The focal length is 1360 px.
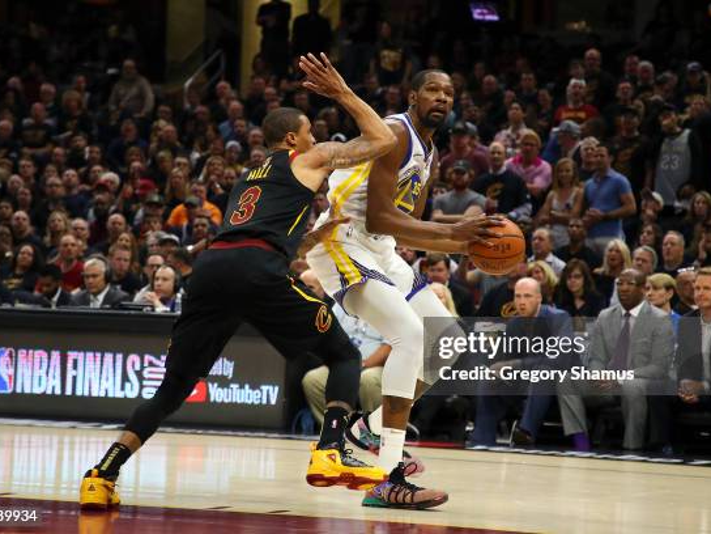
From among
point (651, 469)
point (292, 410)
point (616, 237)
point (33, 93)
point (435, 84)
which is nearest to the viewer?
point (435, 84)

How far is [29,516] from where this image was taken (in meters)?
5.82

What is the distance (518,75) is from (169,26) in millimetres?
8328

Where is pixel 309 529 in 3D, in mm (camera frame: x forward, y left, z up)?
(5839, 199, -1125)

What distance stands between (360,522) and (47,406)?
6.13m

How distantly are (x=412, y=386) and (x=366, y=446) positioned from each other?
3.94 ft

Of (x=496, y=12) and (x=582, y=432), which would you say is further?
(x=496, y=12)

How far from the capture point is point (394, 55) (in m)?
18.5

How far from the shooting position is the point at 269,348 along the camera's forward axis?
1121cm

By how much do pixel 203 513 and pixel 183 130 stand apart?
13264 millimetres

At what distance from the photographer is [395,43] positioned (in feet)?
62.0

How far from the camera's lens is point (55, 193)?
660 inches

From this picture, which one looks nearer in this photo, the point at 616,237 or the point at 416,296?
the point at 416,296

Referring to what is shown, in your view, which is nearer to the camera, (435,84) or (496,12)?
(435,84)

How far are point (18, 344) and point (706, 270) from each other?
5.83 metres

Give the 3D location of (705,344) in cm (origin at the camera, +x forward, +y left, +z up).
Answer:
(1014, -260, -58)

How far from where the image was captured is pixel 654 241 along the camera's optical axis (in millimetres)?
12453

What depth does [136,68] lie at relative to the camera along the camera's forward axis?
21115 mm

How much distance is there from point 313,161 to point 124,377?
537 centimetres

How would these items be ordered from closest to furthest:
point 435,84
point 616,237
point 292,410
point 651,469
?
point 435,84, point 651,469, point 292,410, point 616,237

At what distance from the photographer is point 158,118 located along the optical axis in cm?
1896

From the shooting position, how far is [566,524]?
20.8 ft

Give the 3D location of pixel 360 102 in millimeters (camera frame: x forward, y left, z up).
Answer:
(6563, -22, 792)
